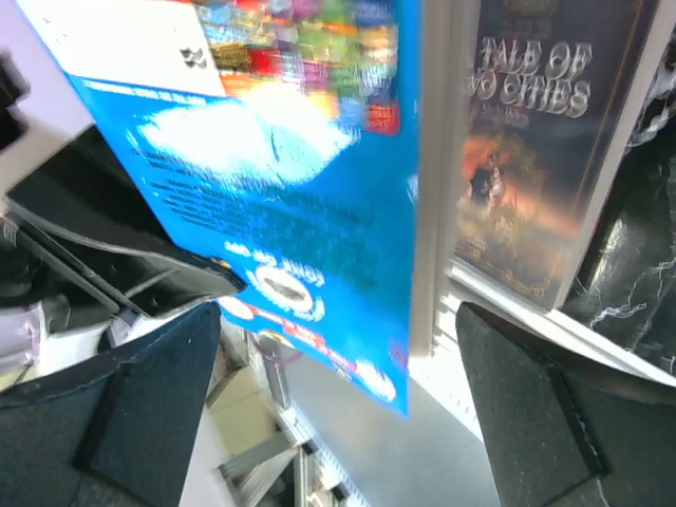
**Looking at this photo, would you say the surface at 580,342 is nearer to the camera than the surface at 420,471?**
yes

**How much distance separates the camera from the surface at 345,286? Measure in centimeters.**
about 15.3 cm

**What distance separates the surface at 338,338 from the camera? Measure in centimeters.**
about 19.1 cm

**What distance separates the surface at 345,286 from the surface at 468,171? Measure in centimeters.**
about 20.7 cm

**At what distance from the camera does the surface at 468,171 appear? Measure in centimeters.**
about 32.0 cm

